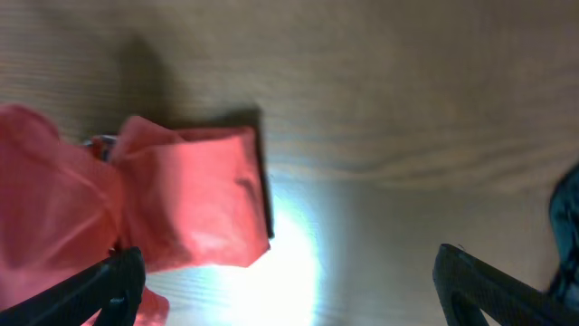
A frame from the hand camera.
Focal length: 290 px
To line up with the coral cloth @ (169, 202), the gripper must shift left.
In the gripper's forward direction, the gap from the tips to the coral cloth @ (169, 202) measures 18.7 cm.
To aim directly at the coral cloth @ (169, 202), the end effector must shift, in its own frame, down.
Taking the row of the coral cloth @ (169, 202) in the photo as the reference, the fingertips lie below it.
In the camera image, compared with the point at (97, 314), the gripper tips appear higher.
